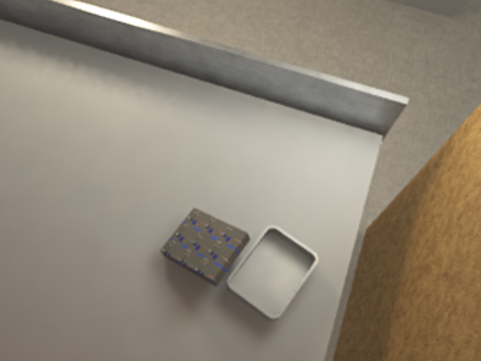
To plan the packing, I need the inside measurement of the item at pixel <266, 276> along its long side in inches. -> 7
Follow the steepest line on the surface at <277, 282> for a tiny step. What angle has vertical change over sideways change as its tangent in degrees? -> 0
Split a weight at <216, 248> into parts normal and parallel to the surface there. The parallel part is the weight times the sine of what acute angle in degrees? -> 22
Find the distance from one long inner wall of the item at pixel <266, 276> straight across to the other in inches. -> 5
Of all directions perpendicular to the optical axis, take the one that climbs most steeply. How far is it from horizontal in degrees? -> 27
